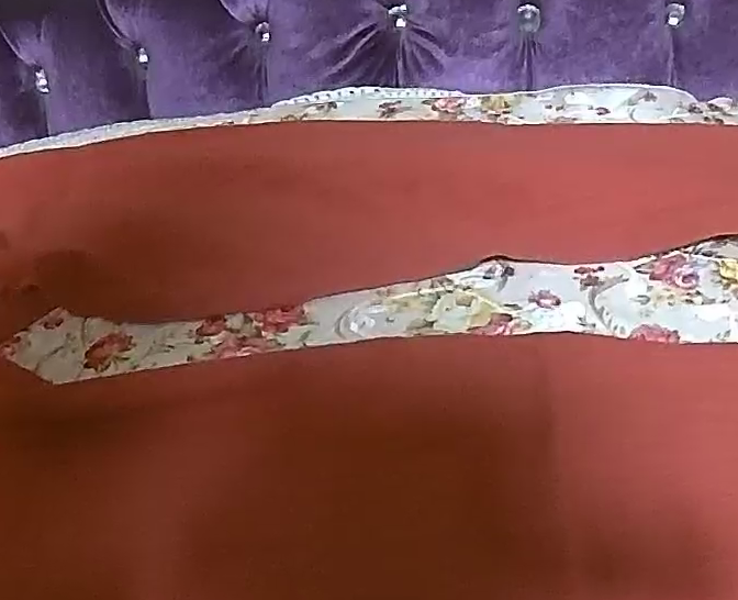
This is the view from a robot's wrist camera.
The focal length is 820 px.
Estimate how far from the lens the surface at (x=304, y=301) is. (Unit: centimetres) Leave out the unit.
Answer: 37.3
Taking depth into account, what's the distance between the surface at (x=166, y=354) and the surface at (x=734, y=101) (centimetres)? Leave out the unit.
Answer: 38.2
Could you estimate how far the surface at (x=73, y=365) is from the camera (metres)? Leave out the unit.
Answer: 0.371
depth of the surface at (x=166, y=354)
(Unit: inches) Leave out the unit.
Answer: 14.3
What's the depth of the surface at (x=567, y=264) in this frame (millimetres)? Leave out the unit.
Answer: 363
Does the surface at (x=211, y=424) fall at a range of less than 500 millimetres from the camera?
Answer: Yes.
